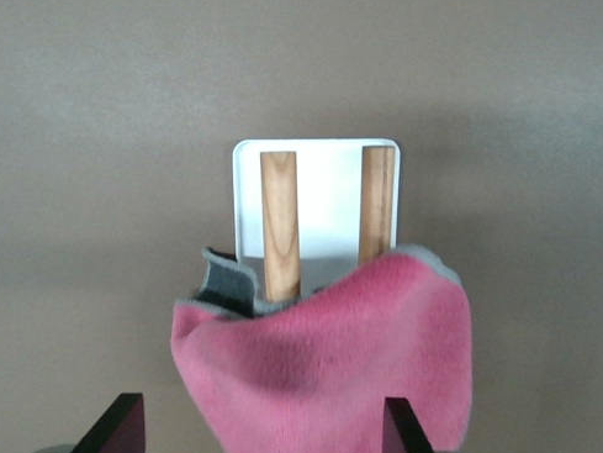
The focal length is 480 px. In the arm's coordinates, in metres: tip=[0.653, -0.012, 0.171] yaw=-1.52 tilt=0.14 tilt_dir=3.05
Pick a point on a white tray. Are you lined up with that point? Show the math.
White tray: at (329, 162)
Spot straight below the gripper: (270, 382)
Offset right in the image ≈ 0.031 m
Offset up in the image ≈ 0.083 m
Image right, in the arm's axes = (cos(yaw), sin(yaw)) = (cos(-1.52), sin(-1.52)) = (0.051, -0.999)
Image up, in the arm's axes = (-sin(yaw), cos(yaw)) = (0.999, 0.051)
Move = offset right · image right + offset up · image up = 0.031 · (0.051, -0.999) + 0.083 · (0.999, 0.051) = (0.084, -0.027) m
Target = tip + move = (0.653, -0.012) + (0.084, -0.027) = (0.737, -0.039) m
Distance to move = √(0.084² + (-0.027)²) = 0.088 m
Lined up (within 0.02 m)? 0.088 ≥ 0.02, so no
